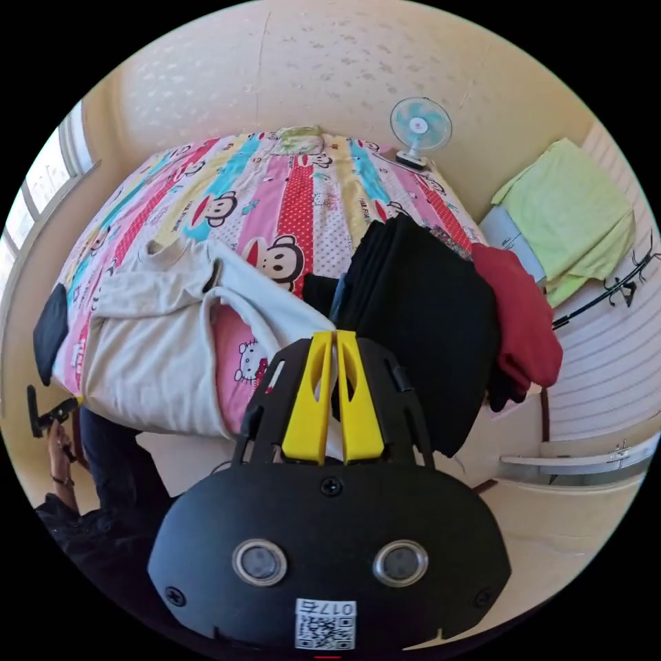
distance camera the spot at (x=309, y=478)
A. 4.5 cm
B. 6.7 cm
A
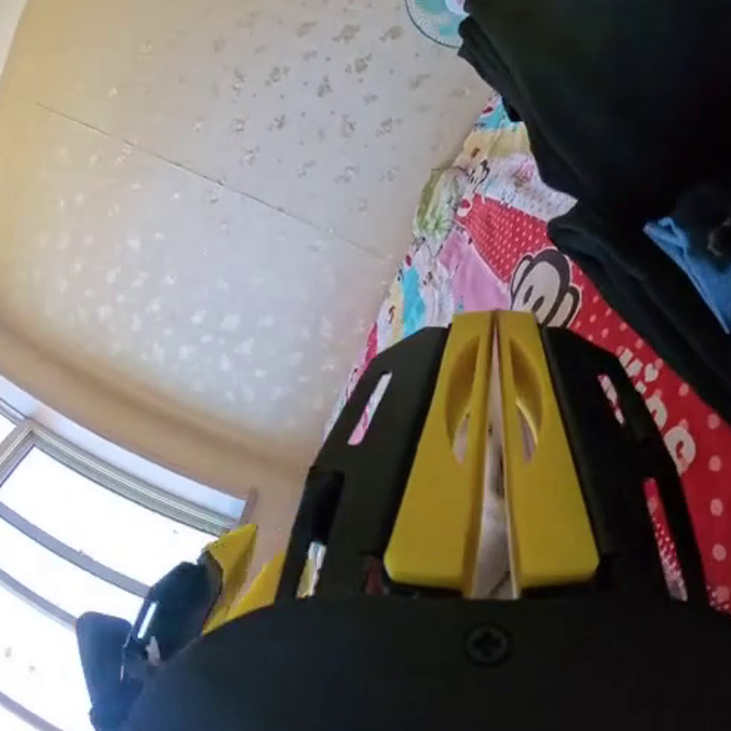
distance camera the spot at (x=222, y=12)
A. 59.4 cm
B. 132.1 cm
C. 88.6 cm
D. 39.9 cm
B
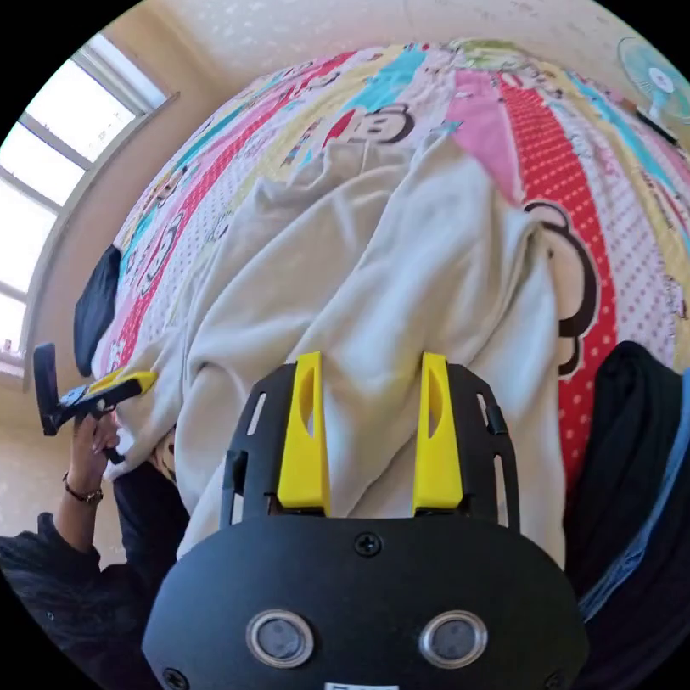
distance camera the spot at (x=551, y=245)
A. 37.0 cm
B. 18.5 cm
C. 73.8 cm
B
